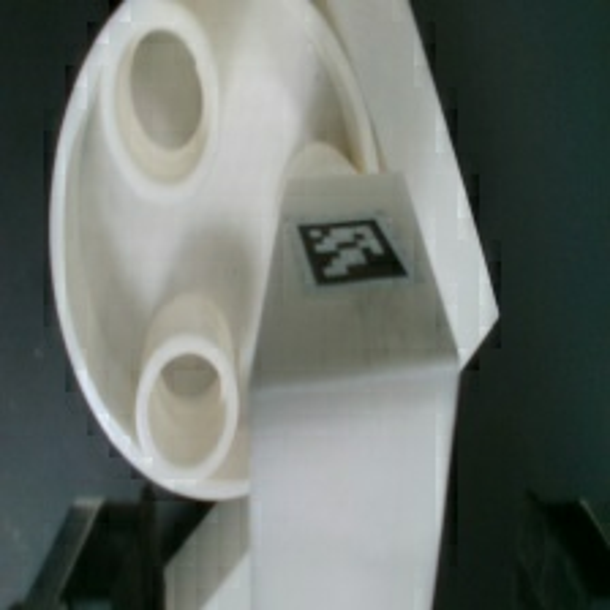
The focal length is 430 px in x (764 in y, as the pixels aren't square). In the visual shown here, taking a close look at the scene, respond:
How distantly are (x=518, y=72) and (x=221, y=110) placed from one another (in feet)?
0.395

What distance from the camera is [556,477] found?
0.763 ft

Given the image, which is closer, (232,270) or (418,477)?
(418,477)

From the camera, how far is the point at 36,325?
0.156m

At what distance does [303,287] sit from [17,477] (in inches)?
5.52

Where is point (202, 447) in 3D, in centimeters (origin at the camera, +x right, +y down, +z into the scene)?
(-3.9, 3.0, 15.6)

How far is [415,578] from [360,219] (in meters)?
0.050

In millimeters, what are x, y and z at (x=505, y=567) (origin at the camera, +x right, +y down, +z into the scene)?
(108, 83, 239)

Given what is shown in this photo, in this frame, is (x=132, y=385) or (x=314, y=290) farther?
(x=132, y=385)

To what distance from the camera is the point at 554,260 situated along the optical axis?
0.660 ft

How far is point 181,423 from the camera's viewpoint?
0.163 meters

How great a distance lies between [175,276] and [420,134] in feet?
0.299

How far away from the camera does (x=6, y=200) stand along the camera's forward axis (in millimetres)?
145

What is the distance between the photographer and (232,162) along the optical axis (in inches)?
6.06

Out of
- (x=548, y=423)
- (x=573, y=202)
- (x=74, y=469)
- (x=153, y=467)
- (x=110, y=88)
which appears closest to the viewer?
(x=110, y=88)

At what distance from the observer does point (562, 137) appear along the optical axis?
0.189m

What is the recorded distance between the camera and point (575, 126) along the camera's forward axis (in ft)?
0.620

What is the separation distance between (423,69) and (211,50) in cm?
6.6

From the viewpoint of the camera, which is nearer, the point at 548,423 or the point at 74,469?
the point at 74,469

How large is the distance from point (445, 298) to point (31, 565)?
17.5 centimetres

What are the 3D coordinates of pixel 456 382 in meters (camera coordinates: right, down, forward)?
(0.026, 0.008, 0.078)

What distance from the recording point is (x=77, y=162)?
0.138m

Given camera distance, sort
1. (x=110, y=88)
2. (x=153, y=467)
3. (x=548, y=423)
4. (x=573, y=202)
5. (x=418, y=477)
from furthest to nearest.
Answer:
(x=548, y=423), (x=573, y=202), (x=153, y=467), (x=110, y=88), (x=418, y=477)
